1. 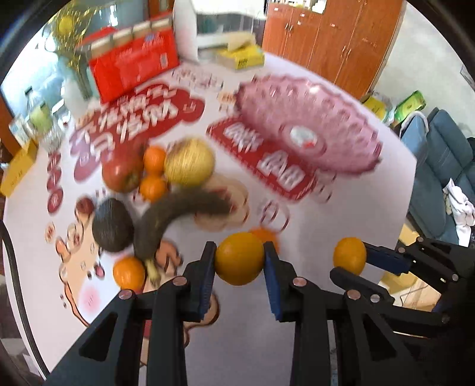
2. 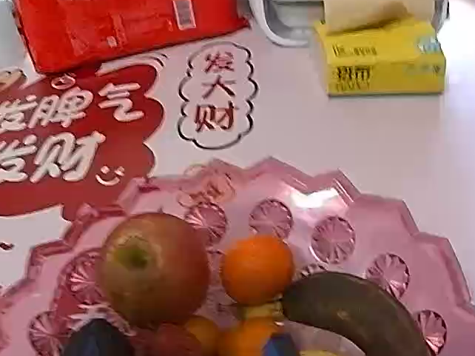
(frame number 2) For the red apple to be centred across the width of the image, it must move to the right.
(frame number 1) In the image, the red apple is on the left.
